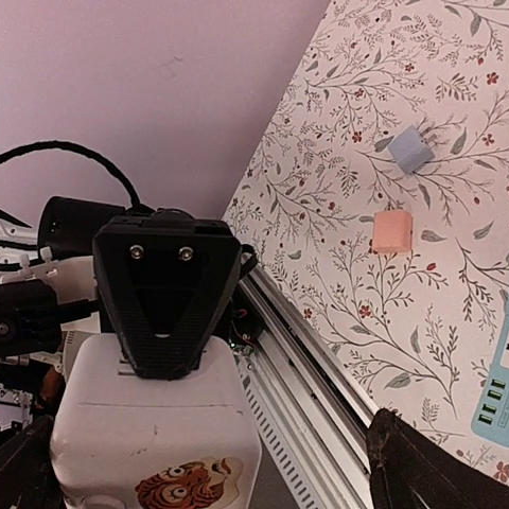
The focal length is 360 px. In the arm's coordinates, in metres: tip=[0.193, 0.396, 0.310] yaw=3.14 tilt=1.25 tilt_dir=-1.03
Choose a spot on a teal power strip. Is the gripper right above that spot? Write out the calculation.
Teal power strip: pixel (501, 419)
Where the gripper would land: (213, 438)
Offset right in the picture ≈ 0.008 m
Offset up in the picture ≈ -0.021 m, ignoring height (the point only appears above the landing spot because of the viewpoint)
Picture right, in the arm's axes = (cos(yaw), sin(yaw)) = (cos(3.14), sin(3.14)) = (-1.000, 0.002)
Picture up, in the arm's axes = (-sin(yaw), cos(yaw)) = (-0.002, -1.000)
Move = offset right × picture right + offset up × picture up = 0.008 × (-1.000, 0.002) + (-0.021) × (-0.002, -1.000) = (-0.008, 0.021) m
New position = tip + move = (0.193, 0.396) + (-0.008, 0.021) = (0.185, 0.417) m
Length of the move = √((-0.008)² + 0.021²) = 0.022 m
Lined up (within 0.02 m)? 0.022 ≥ 0.02, so no
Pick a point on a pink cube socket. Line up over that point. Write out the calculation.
Pink cube socket: pixel (392, 225)
Where the gripper would land: (213, 438)
Offset right in the picture ≈ -0.053 m, ignoring height (the point only appears right of the landing spot because of the viewpoint)
Offset up in the picture ≈ 0.196 m
Picture right, in the arm's axes = (cos(yaw), sin(yaw)) = (cos(3.14), sin(3.14)) = (-1.000, 0.002)
Picture up, in the arm's axes = (-sin(yaw), cos(yaw)) = (-0.002, -1.000)
Move = offset right × picture right + offset up × picture up = -0.053 × (-1.000, 0.002) + 0.196 × (-0.002, -1.000) = (0.053, -0.196) m
New position = tip + move = (0.193, 0.396) + (0.053, -0.196) = (0.246, 0.200) m
Length of the move = √(0.053² + (-0.196)²) = 0.203 m
Lined up before moving (within 0.02 m)? 0.203 ≥ 0.02, so no
